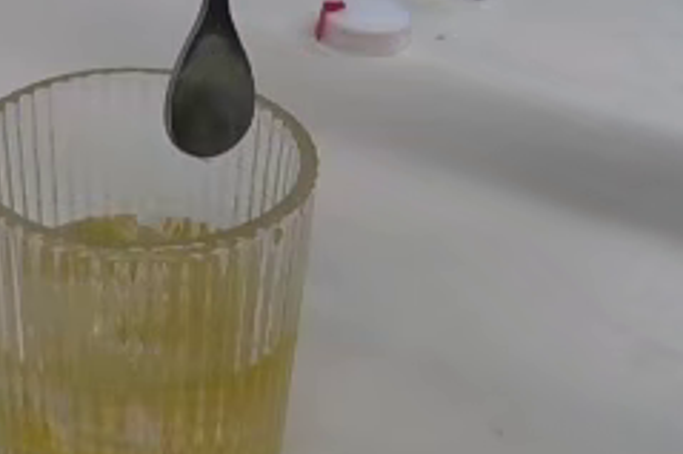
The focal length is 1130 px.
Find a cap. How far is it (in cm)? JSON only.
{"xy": [370, 21], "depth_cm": 46.0}
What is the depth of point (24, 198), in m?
0.24
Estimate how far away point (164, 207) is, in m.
0.26
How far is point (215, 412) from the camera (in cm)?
23.3
